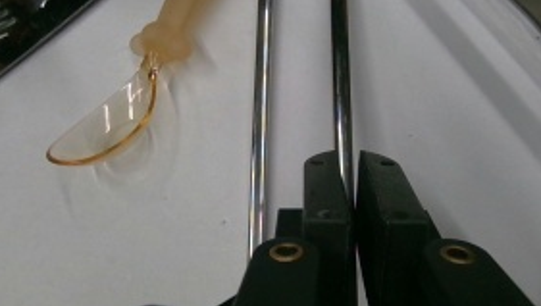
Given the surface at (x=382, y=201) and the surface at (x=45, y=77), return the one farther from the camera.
The surface at (x=45, y=77).
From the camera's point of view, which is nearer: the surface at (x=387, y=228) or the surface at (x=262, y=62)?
The surface at (x=387, y=228).
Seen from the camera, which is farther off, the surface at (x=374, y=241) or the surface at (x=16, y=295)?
The surface at (x=16, y=295).
